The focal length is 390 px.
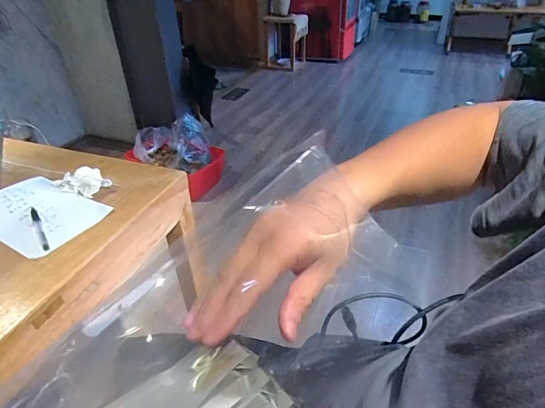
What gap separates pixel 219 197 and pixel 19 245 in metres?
1.515

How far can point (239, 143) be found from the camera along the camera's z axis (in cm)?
268.1

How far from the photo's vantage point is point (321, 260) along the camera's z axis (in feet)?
0.957

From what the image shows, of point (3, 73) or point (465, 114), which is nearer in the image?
point (465, 114)

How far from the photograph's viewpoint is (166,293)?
3.213 ft

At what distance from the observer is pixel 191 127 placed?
78.66 inches

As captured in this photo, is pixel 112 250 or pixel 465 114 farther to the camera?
pixel 112 250

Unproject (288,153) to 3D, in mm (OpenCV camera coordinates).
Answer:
(112, -361, 2780)

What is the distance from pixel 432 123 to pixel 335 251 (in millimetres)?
197

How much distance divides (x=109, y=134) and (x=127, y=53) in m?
0.634

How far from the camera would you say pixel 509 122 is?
0.375 meters

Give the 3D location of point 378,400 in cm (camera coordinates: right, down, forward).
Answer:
(8.6, 16.0, 31.7)

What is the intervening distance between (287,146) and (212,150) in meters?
0.936

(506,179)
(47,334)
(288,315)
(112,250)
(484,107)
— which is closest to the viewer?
(288,315)

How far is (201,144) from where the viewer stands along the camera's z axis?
2.014 m

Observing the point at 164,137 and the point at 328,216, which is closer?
the point at 328,216

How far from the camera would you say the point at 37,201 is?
0.702 meters

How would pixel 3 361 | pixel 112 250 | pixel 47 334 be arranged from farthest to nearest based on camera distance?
pixel 112 250 → pixel 47 334 → pixel 3 361

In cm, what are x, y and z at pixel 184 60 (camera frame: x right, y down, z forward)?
(-50.8, -83.1, 224.0)

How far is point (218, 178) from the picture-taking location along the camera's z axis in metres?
2.155

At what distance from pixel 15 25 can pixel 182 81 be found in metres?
0.889

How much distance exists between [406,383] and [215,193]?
1878mm

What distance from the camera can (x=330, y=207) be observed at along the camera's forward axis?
30.9 centimetres
